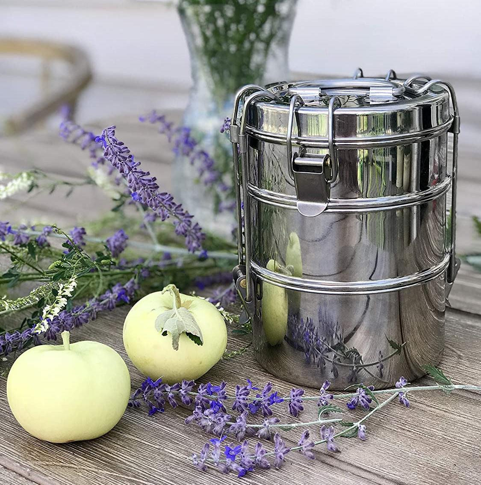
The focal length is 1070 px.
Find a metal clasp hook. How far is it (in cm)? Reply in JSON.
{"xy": [312, 166], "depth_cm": 62.8}
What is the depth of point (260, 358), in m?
0.716
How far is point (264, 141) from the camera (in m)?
0.658
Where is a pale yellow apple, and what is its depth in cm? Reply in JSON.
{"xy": [69, 390], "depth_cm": 59.9}
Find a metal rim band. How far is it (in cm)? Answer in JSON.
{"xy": [353, 140], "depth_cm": 62.8}
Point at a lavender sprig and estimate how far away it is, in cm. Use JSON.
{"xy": [149, 190], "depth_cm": 70.3}
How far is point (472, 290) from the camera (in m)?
0.841
